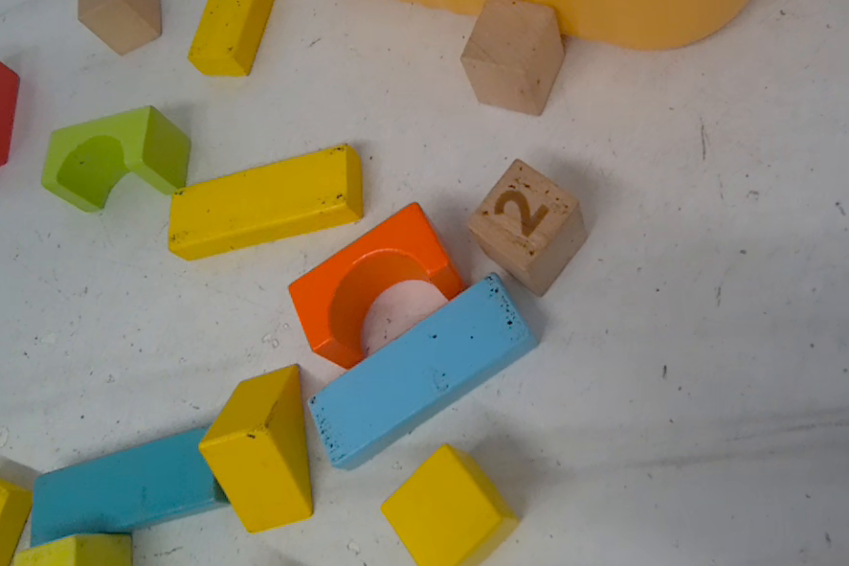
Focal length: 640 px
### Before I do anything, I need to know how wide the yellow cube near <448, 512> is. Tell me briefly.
The physical width of the yellow cube near <448, 512> comes out to 3.3 centimetres.

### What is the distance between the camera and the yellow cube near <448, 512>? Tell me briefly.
The yellow cube near <448, 512> has a depth from the camera of 20.4 centimetres.

